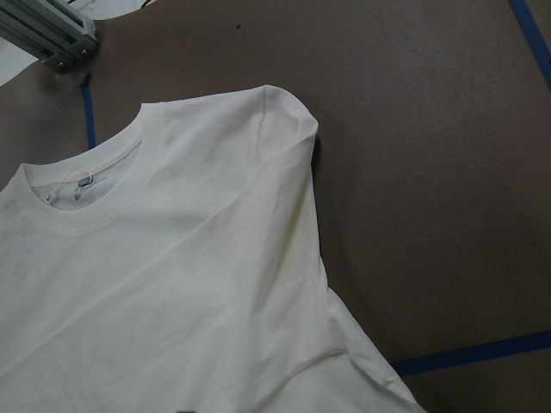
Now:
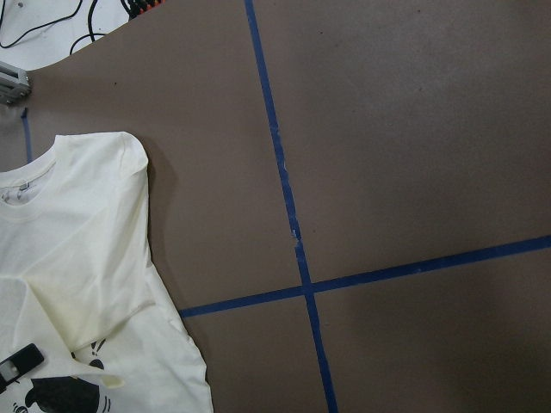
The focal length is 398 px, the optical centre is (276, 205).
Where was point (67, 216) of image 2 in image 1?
[162, 220]
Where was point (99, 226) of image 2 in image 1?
[221, 233]
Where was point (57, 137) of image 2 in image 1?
[144, 105]
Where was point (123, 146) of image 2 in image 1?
[262, 109]
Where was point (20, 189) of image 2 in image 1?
[79, 185]
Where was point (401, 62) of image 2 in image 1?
out of view
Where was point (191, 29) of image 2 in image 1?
out of view
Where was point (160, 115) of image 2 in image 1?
[325, 62]
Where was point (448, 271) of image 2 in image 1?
out of view
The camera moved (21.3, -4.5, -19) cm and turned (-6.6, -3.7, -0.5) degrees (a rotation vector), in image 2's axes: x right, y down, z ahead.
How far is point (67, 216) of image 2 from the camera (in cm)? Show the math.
Match in image 1: (162, 220)
Lens distortion: small
Corrected for the turn = (162, 220) rotated by (6.6, 3.7, 0.5) degrees = (189, 173)
Disparity in x = 189 - 67 = 122 px
Pixels from centre = 189 - 276 = -87 px
Depth = (focal length * move right - pixels from centre * move ahead) / disparity = (398 * 21.3 - (-87) * (-19)) / 122 = (8477.4 - 1653) / 122 = 6824.4 / 122 = 55.9 cm
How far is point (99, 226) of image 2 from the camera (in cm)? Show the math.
Match in image 1: (221, 233)
Lens distortion: small
Corrected for the turn = (221, 233) rotated by (6.6, 3.7, 0.5) degrees = (247, 187)
Disparity in x = 247 - 99 = 148 px
Pixels from centre = 247 - 276 = -29 px
Depth = (focal length * move right - pixels from centre * move ahead) / disparity = (398 * 21.3 - (-29) * (-19)) / 148 = (8477.4 - 551) / 148 = 7926.4 / 148 = 53.6 cm
